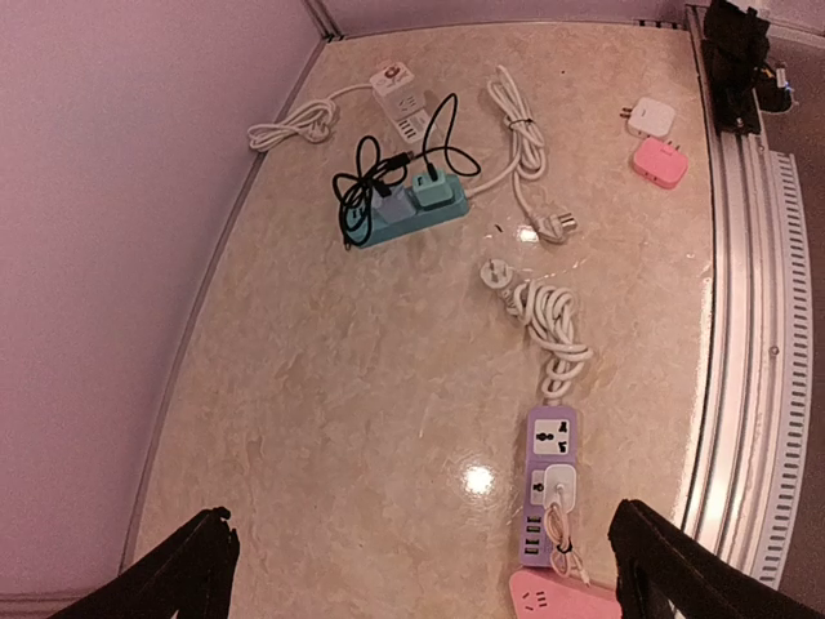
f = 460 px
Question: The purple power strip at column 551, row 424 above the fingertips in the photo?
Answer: yes

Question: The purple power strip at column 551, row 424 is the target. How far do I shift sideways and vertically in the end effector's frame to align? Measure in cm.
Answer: right by 13 cm, down by 20 cm

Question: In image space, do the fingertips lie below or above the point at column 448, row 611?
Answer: above

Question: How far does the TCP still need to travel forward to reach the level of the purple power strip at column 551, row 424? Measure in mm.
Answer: 264 mm

